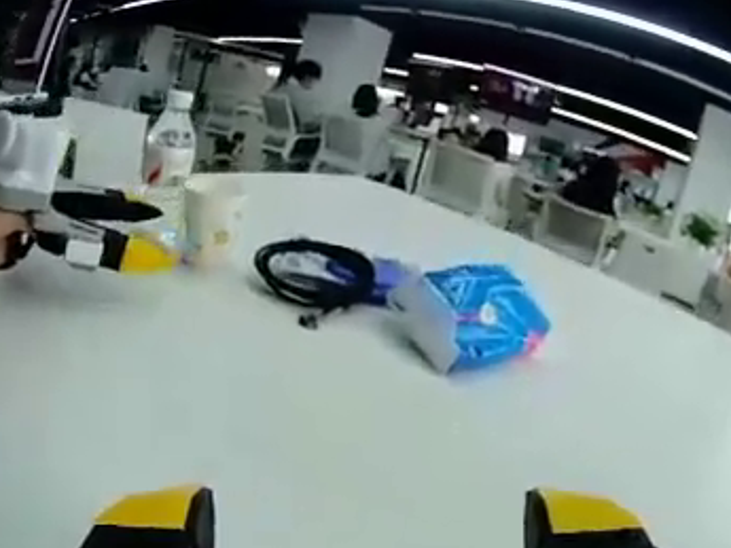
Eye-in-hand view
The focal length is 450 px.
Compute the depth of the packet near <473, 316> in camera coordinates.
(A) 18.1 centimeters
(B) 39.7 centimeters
(B) 39.7 centimeters
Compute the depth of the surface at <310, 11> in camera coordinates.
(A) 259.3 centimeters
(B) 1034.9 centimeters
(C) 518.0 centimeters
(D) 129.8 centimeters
(C) 518.0 centimeters
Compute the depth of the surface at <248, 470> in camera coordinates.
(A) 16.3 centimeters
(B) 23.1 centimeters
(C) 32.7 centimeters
(B) 23.1 centimeters
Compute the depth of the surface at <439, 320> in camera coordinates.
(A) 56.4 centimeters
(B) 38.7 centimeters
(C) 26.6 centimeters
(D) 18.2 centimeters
(B) 38.7 centimeters
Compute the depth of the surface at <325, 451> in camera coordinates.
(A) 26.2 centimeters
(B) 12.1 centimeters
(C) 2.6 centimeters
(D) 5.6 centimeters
(A) 26.2 centimeters
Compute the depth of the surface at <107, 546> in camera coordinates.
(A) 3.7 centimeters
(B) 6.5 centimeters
(B) 6.5 centimeters
